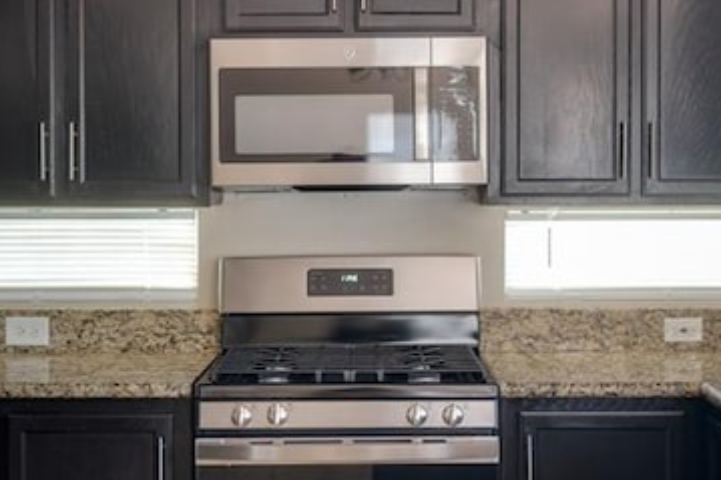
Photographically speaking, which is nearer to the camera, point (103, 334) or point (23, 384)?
point (23, 384)

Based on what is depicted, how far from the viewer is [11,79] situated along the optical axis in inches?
112

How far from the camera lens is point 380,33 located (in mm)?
2866

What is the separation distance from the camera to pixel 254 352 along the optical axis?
3069mm

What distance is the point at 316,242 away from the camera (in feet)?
10.5

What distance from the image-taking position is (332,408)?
2.62 m

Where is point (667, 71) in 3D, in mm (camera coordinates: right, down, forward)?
(897, -493, 2889)

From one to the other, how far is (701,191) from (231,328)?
4.88 ft

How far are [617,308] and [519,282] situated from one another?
0.32 m

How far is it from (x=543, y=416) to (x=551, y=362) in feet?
1.16

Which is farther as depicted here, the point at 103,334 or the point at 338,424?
the point at 103,334

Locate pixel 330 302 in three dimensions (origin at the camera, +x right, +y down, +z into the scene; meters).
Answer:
(-0.10, 0.20, 3.14)

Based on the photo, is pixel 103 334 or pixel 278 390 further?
pixel 103 334

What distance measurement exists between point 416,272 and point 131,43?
1.12 metres

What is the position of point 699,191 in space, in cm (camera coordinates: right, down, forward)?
(99, -14, 291)

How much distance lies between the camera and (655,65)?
289 centimetres

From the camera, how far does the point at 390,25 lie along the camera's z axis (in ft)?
9.42

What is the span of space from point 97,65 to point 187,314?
84 centimetres

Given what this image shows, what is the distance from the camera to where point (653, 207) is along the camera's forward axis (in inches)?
120

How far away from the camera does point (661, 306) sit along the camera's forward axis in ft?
10.5

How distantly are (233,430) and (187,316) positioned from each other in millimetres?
641
